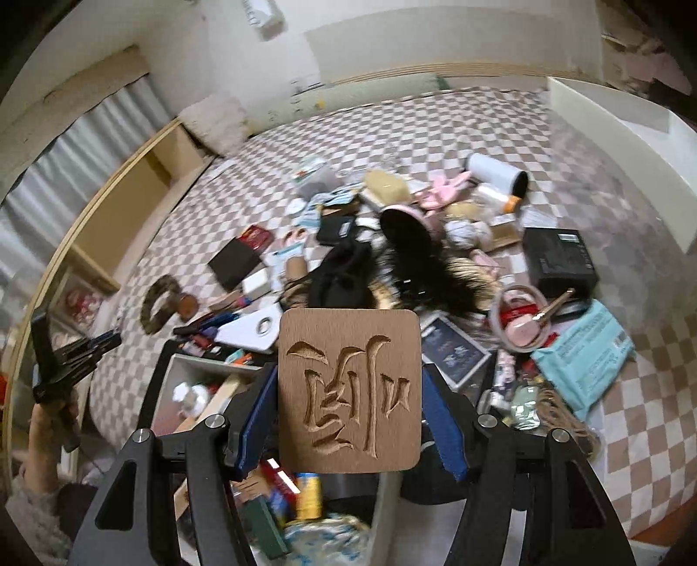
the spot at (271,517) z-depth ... 177 mm.
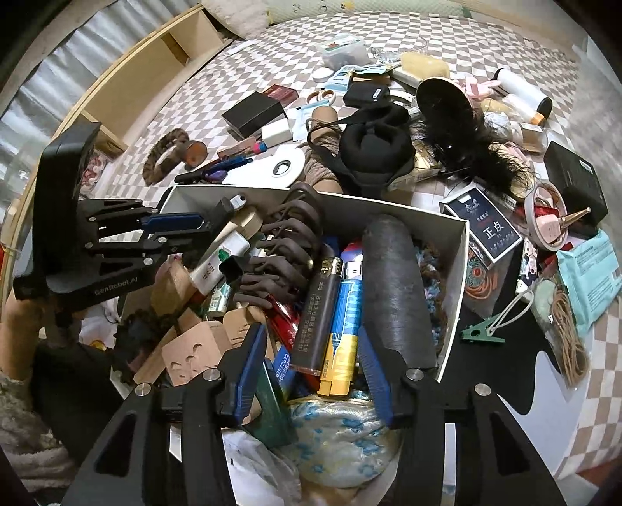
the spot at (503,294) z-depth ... 197 mm.
